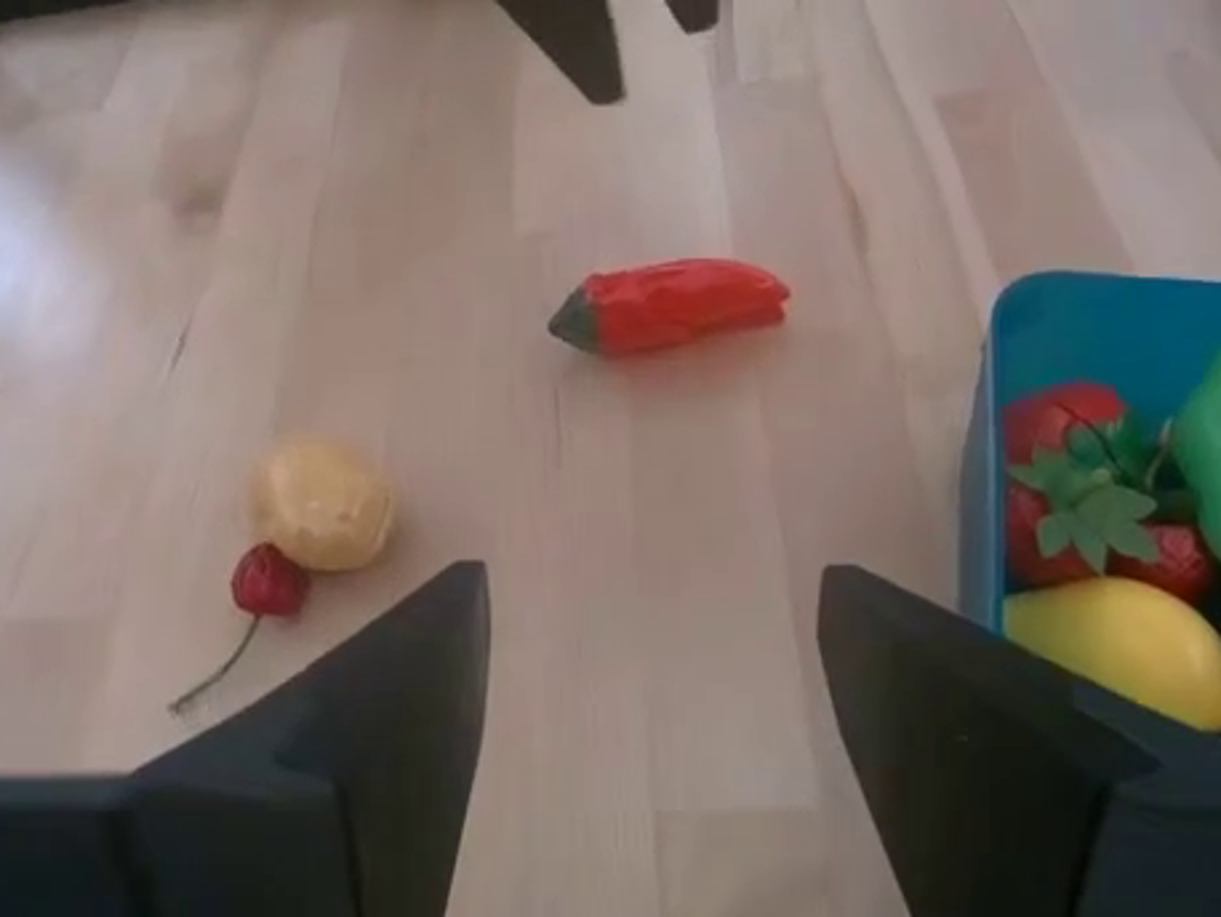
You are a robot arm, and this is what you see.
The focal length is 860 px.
Prompt: I'm wondering whether the red pepper @ (649, 307) is less wide than 7 cm.
Response: Yes.

Prompt: I'm wondering whether the tan potato @ (323, 491) is less wide than 2.6 cm.
Response: No.

Prompt: how long is the thing, the red pepper @ (649, 307)
Response: About 8.7 cm, I think.

Prompt: camera to the red pepper @ (649, 307) distance pls
Response: Roughly 31.3 cm from the viewpoint.

